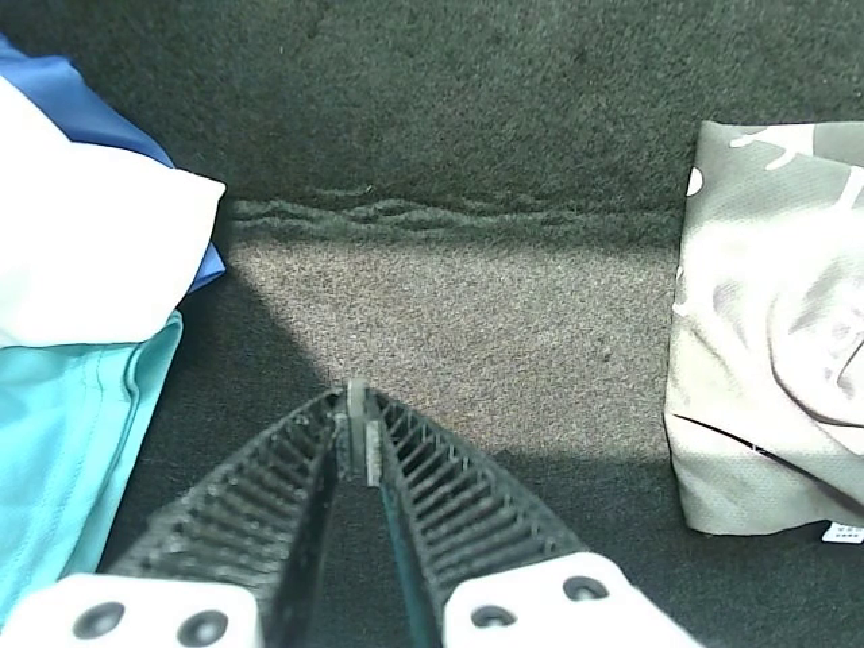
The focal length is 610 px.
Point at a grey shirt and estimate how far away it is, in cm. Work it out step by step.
Position in the image: (770, 339)
Edge pixels: (763, 126), (763, 535)
Size in pixels = 535 - 126 = 409 px
True size: about 15.9 cm
Distance = focal length * true size / size in pixels = 610 * 15.9 / 409 = 23.7 cm
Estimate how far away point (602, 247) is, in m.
0.229
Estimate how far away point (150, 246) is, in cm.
20.8
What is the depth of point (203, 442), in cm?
24.7
